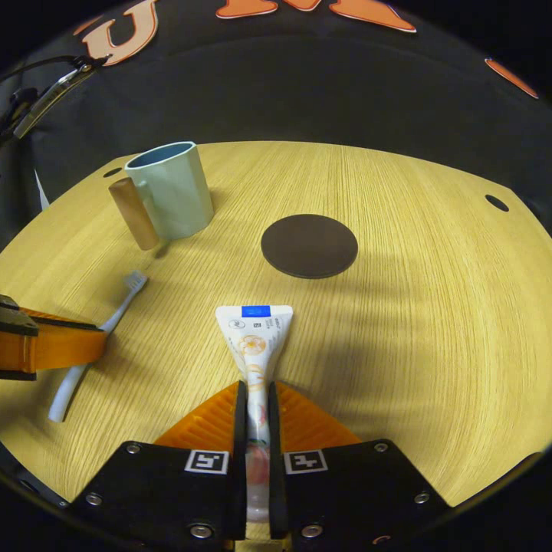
**Question:** Relative to where the dark round coaster at (307, 242) is, is the toothpaste closer to the lens or farther from it?
**Answer:** closer

**Question:** So the gripper opens to 0.07 m. Is the dark round coaster at (307, 242) narrow enough for it? Reply YES or NO.
**Answer:** NO

**Question:** The toothpaste is where the cup has to end up. Which way does it move, left or right?
**Answer:** right

**Question:** which way does the cup need to move to get to the dark round coaster at (307, 242)? left or right?
**Answer:** right

**Question:** Going by the picture alone, is the cup up or down from the toothpaste? One word.
**Answer:** up

